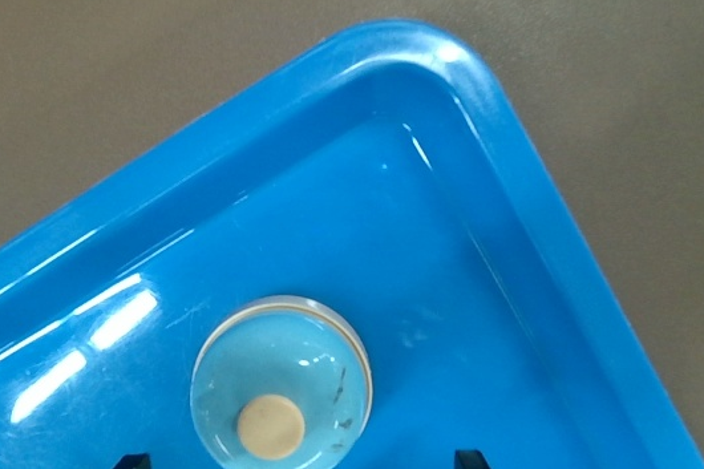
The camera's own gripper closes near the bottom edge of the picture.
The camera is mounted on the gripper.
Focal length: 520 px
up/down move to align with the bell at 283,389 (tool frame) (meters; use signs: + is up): 0.025
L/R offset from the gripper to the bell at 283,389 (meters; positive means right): -0.005
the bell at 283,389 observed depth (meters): 0.159
